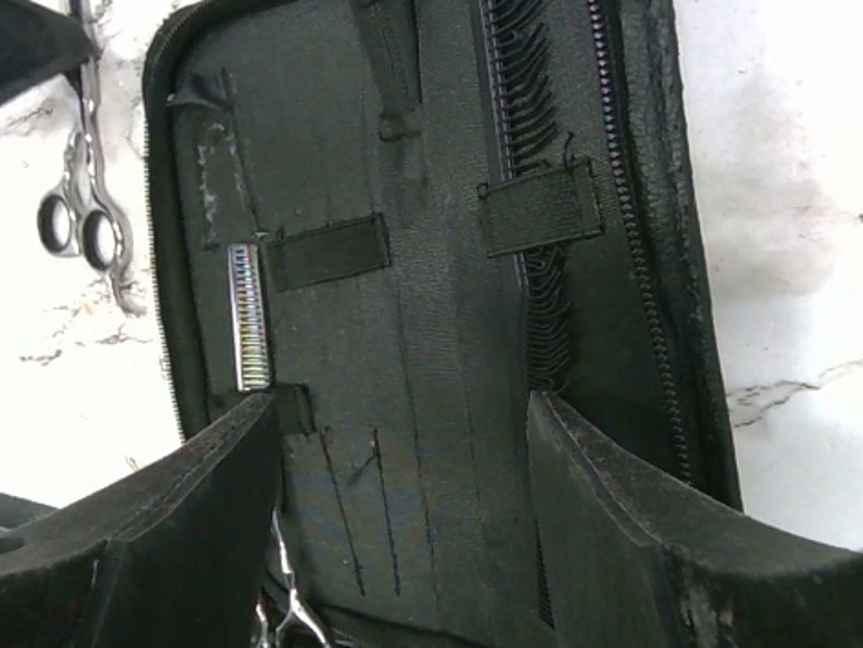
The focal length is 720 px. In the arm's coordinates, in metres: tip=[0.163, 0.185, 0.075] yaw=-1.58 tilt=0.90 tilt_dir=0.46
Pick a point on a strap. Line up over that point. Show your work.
Strap: pixel (545, 207)
Going straight down, the gripper lands at: (500, 373)
Offset right in the picture ≈ 0.018 m
Offset up in the picture ≈ 0.042 m
Picture right, in the arm's axes = (cos(yaw), sin(yaw)) = (cos(-1.58), sin(-1.58)) = (-0.009, -1.000)
Picture up, in the arm's axes = (-sin(yaw), cos(yaw)) = (1.000, -0.009)
Move = offset right × picture right + offset up × picture up = 0.018 × (-0.009, -1.000) + 0.042 × (1.000, -0.009) = (0.042, -0.018) m
Goal = tip + move = (0.163, 0.185) + (0.042, -0.018) = (0.205, 0.167) m
Distance to move = √(0.042² + (-0.018)²) = 0.046 m
Lined up before moving (within 0.02 m)? 0.046 ≥ 0.02, so no
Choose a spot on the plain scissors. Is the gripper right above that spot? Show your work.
Plain scissors: pixel (83, 220)
Going straight down, the gripper lands at: (500, 373)
Offset right in the picture ≈ -0.182 m
Offset up in the picture ≈ 0.045 m
Picture right, in the arm's axes = (cos(yaw), sin(yaw)) = (cos(-1.58), sin(-1.58)) = (-0.009, -1.000)
Picture up, in the arm's axes = (-sin(yaw), cos(yaw)) = (1.000, -0.009)
Move = offset right × picture right + offset up × picture up = -0.182 × (-0.009, -1.000) + 0.045 × (1.000, -0.009) = (0.047, 0.182) m
Goal = tip + move = (0.163, 0.185) + (0.047, 0.182) = (0.210, 0.367) m
Distance to move = √(0.047² + 0.182²) = 0.188 m
Lined up (within 0.02 m)? 0.188 ≥ 0.02, so no
